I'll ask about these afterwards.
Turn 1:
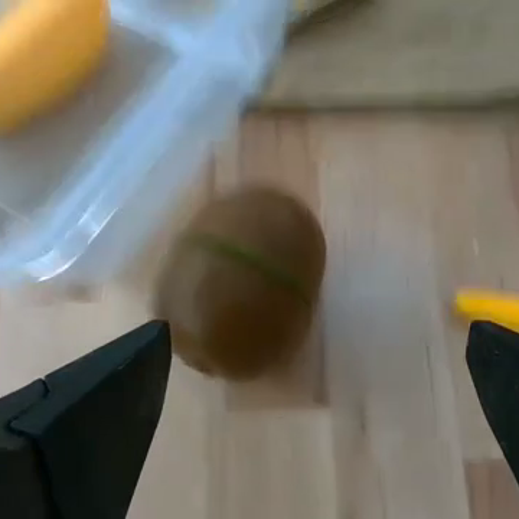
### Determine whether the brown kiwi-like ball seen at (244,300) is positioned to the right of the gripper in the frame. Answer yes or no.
No.

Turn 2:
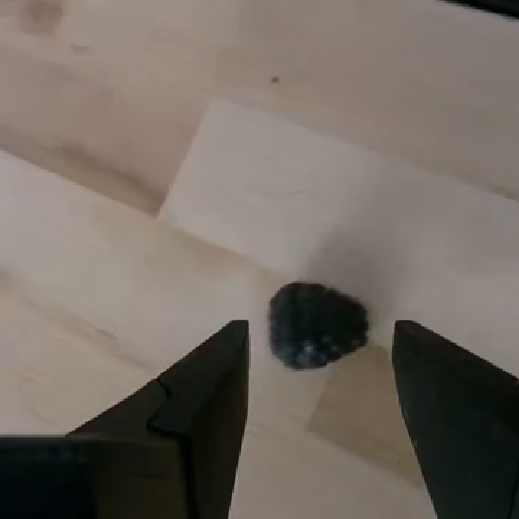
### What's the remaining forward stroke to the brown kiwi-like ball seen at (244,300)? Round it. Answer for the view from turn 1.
Around 3 cm.

